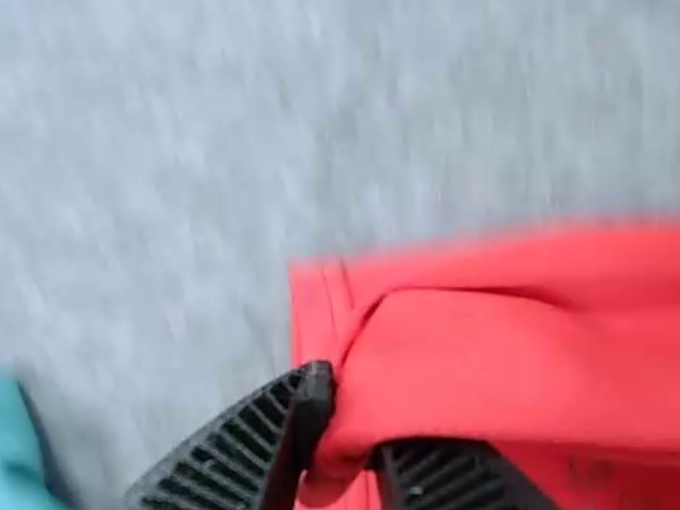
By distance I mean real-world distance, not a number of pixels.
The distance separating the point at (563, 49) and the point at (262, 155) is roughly 115 mm.
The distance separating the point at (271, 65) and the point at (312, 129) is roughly 32 mm.
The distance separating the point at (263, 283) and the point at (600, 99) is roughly 132 mm.
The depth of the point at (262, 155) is 243 mm.
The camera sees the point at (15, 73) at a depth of 270 mm.
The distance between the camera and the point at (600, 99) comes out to 232 mm.
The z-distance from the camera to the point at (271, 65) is 255 mm.
